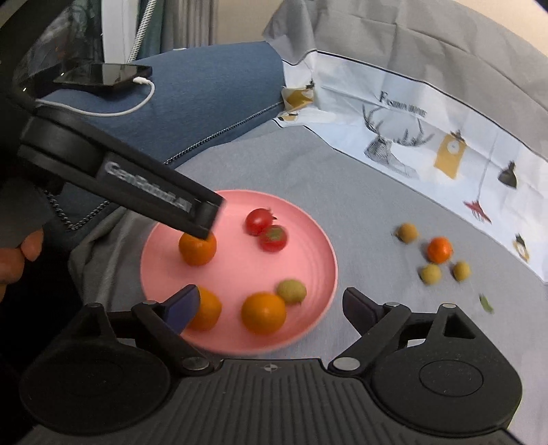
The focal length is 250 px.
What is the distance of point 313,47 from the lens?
0.483 metres

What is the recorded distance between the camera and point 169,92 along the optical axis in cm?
28.9

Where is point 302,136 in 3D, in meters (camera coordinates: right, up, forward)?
(0.061, 0.181, 0.476)

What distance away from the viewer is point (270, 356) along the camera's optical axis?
0.211 metres

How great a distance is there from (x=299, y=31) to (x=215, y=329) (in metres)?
0.647

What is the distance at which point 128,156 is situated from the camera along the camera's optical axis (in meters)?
0.071

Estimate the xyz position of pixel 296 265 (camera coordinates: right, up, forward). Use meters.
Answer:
(0.027, -0.038, 0.276)

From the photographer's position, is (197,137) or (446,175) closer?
(197,137)

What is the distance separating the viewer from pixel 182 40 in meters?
0.643

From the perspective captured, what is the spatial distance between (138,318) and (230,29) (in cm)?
109.4

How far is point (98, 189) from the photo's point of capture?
2.68 inches

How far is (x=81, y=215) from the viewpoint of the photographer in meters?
0.229

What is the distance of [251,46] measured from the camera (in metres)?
0.478

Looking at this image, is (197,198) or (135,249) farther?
(135,249)

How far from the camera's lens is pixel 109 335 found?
6.3cm

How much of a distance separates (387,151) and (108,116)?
1.668ft

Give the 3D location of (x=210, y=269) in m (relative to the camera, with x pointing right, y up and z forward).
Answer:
(-0.064, -0.042, 0.262)

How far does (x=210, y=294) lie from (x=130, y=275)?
0.094 metres

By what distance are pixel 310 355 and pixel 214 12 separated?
113.8 cm

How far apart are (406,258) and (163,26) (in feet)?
3.027

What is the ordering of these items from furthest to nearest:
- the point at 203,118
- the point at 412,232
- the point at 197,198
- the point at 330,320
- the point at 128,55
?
1. the point at 128,55
2. the point at 203,118
3. the point at 412,232
4. the point at 330,320
5. the point at 197,198

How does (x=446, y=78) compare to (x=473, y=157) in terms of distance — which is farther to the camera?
(x=473, y=157)

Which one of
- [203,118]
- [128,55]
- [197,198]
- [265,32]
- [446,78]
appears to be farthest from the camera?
[128,55]
